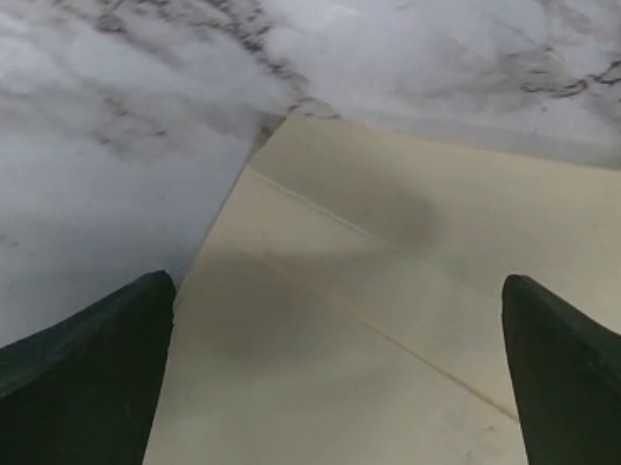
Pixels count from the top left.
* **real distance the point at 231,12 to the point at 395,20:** 1.6 inches
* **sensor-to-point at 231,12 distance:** 5.8 inches
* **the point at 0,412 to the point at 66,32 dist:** 3.4 inches
